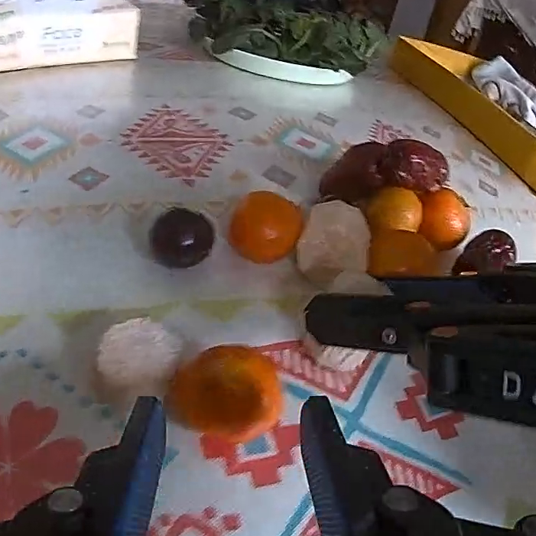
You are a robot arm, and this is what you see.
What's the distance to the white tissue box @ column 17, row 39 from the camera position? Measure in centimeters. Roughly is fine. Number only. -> 32
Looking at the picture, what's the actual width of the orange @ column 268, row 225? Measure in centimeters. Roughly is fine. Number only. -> 3
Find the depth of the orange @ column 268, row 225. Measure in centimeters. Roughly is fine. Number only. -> 20
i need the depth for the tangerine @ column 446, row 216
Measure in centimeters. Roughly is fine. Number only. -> 23
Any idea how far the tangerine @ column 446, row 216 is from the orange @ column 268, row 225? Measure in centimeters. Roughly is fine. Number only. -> 10
